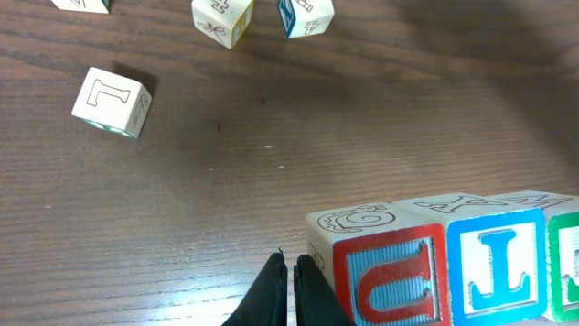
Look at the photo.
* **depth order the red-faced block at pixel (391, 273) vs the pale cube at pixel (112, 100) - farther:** pale cube
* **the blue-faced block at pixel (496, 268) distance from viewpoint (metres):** 0.090
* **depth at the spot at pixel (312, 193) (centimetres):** 22.3
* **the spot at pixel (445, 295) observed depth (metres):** 0.087
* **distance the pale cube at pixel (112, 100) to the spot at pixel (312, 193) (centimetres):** 14.3
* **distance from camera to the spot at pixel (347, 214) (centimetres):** 10.8
